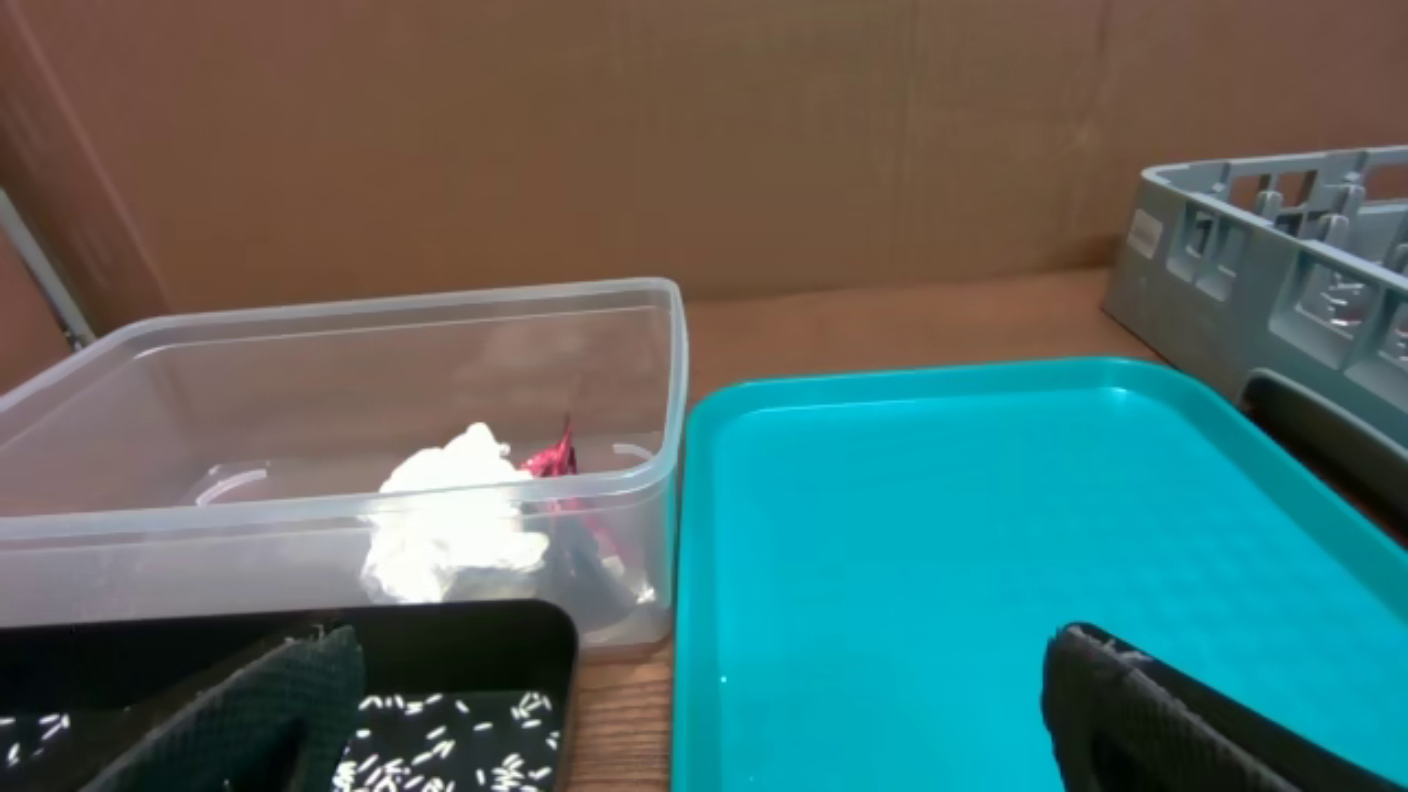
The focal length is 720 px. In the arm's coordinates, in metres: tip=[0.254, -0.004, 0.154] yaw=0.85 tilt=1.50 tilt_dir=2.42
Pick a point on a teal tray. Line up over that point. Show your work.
Teal tray: pixel (940, 509)
Where the gripper would land: below the image
Error right in the image ≈ 0.109 m
Error up in the image ≈ 0.218 m
Image right, in the arm's axes = (cos(yaw), sin(yaw)) = (cos(0.85), sin(0.85)) = (0.660, 0.751)
Image up, in the arm's axes = (-sin(yaw), cos(yaw)) = (-0.751, 0.660)
Move = error right × image right + error up × image up = 0.109 × (0.660, 0.751) + 0.218 × (-0.751, 0.660) = (-0.092, 0.226) m
Goal = tip + move = (0.254, -0.004) + (-0.092, 0.226) = (0.162, 0.222) m
Distance to move = √((-0.092)² + 0.226²) = 0.244 m
Lined up to begin with (within 0.02 m)? 0.244 ≥ 0.02, so no
